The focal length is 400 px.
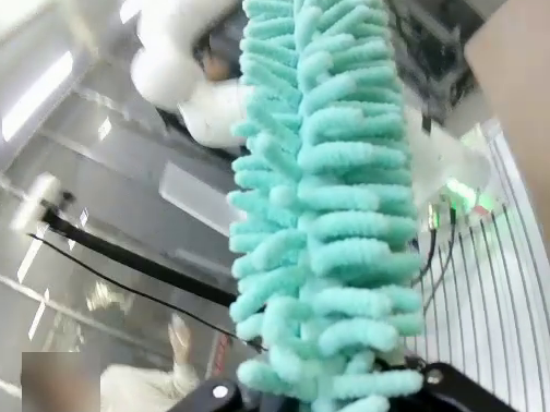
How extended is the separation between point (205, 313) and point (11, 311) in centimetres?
140.6

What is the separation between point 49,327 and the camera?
87.55 inches

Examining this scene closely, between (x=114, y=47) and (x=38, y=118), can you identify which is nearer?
(x=38, y=118)

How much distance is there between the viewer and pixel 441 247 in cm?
69.0

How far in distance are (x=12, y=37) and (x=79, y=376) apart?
7.079 feet

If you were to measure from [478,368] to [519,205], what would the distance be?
0.269 metres

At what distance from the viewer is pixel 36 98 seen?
2.622 m

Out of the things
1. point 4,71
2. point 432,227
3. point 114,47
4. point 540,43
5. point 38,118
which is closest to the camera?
point 540,43

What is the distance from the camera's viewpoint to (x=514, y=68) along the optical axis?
0.556 metres

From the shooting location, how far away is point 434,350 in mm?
580

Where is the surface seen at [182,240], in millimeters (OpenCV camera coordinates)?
(-714, 264, 3017)

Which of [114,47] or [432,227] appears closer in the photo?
[432,227]

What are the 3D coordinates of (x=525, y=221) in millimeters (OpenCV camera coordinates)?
(392, 22, 539)

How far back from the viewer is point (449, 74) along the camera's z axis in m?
1.751

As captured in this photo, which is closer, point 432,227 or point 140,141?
point 432,227

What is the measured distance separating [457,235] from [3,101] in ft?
9.278

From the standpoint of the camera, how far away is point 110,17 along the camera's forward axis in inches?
121.96

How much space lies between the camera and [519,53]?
0.556 meters

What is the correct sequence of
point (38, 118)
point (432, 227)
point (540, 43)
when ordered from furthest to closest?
1. point (38, 118)
2. point (432, 227)
3. point (540, 43)

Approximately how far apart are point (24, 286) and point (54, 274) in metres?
0.229

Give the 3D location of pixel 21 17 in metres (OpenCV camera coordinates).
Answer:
(-1.626, -1.225, 1.994)

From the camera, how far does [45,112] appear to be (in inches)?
109.63

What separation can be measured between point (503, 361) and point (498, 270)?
0.493 ft
